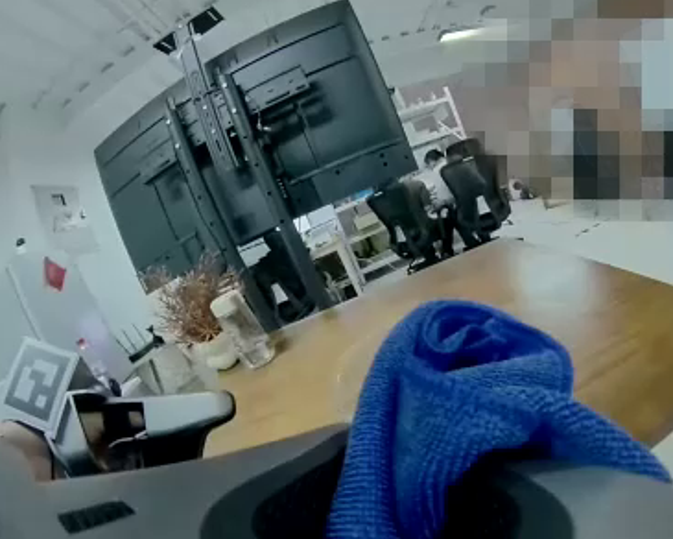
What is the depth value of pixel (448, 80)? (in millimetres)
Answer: 3244 millimetres
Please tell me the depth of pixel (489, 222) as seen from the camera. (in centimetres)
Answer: 214.1 centimetres
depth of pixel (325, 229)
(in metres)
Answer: 2.872 metres
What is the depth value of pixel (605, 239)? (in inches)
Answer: 63.7 inches
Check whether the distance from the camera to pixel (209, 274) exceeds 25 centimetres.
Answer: yes
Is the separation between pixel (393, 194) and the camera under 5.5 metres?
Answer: yes
